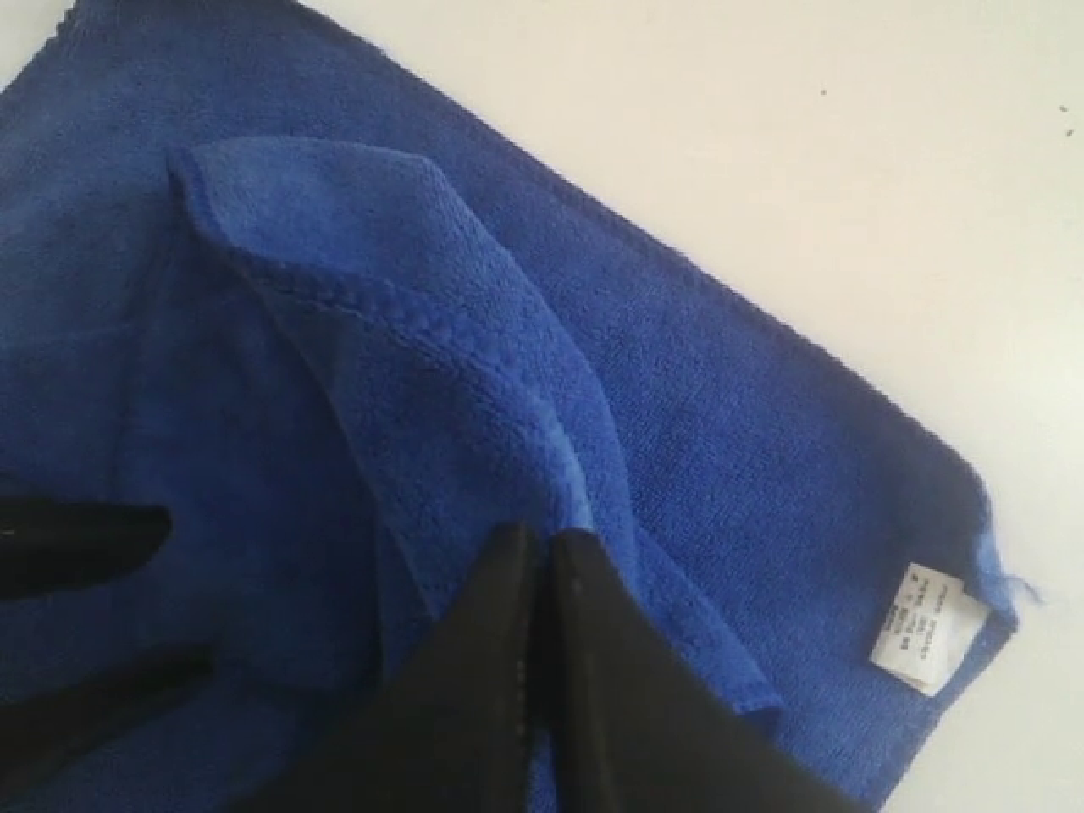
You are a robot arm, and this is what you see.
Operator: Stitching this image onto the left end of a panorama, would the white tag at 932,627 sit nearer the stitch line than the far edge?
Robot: yes
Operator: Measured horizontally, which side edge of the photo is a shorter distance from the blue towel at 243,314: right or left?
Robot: left
